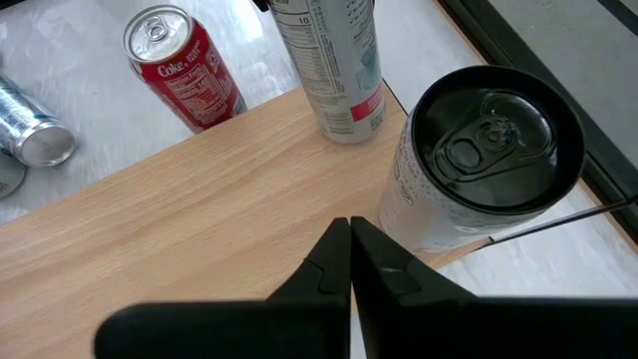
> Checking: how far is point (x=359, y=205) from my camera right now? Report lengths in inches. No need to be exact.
Roughly 10 inches
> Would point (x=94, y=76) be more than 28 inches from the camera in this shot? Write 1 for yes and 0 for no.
0
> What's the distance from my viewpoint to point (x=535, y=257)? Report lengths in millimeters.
Roughly 279 millimeters
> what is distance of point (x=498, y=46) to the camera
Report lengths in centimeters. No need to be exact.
Roughly 34 centimeters
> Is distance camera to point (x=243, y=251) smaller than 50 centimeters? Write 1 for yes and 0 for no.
1
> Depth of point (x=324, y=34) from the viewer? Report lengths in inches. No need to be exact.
Roughly 7 inches
